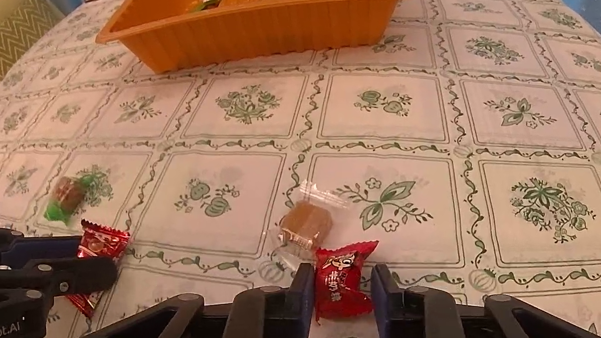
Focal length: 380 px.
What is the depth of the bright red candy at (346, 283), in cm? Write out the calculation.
Real span ≈ 3.0 cm
Endpoints: (346, 246), (346, 317)
Span in pixels = 317 - 246 = 71 px
Distance = focal length · real span / span in pixels = 380 · 3.0 / 71 = 16.1 cm
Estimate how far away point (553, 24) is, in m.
0.336
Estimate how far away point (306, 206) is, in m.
0.193
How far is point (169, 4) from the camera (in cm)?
36.5
